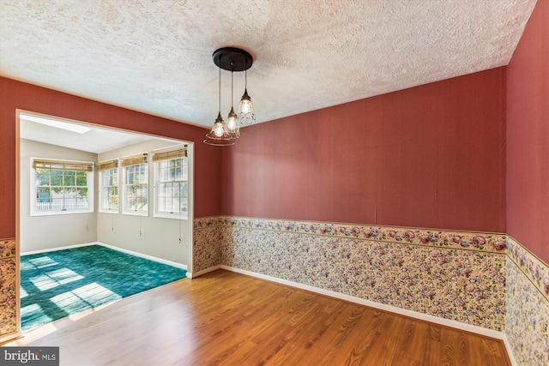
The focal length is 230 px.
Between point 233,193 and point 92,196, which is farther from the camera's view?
point 92,196

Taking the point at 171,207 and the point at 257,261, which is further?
the point at 171,207

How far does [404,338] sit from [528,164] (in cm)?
181

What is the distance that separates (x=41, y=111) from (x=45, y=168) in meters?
4.50

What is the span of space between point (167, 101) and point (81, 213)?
5310mm

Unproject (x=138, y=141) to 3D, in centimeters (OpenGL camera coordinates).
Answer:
(-307, 95, -525)

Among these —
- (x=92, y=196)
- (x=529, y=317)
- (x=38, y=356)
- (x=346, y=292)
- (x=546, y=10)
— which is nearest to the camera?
(x=546, y=10)

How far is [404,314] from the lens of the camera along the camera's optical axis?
262 cm

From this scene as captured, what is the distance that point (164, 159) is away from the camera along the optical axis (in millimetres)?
4719

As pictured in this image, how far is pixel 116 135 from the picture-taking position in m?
4.78

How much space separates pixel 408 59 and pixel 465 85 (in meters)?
0.79

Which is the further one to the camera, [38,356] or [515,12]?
[38,356]

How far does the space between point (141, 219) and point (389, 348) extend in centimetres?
511

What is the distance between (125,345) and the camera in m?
2.13

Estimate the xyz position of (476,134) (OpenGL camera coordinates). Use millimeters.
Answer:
(1990, 482, -2291)

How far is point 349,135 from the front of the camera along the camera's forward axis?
306cm

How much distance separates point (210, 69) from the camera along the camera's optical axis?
2215 mm

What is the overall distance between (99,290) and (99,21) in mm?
3487

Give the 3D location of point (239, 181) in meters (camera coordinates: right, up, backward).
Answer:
(-0.62, 0.03, -4.17)

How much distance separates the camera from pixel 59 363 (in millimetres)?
1890

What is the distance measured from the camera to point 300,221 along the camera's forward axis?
136 inches

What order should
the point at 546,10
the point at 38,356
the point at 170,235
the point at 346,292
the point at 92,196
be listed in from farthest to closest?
the point at 92,196 → the point at 170,235 → the point at 346,292 → the point at 38,356 → the point at 546,10

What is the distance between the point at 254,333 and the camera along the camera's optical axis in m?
2.31
